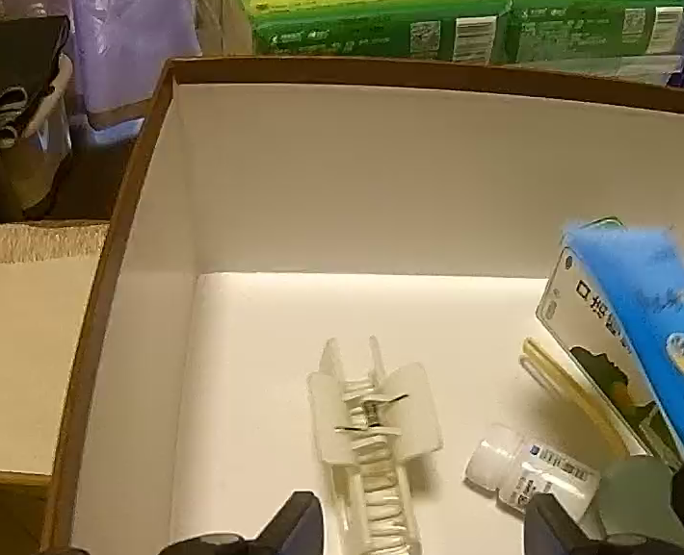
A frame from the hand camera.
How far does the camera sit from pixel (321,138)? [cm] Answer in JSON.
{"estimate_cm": 27.8}
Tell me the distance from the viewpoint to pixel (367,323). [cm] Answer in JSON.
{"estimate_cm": 32.0}
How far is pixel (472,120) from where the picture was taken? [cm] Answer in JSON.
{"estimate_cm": 27.1}
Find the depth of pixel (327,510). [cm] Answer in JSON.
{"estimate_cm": 26.2}
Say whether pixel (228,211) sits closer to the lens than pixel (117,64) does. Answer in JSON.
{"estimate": true}
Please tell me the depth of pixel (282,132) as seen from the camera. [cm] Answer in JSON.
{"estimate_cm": 27.4}
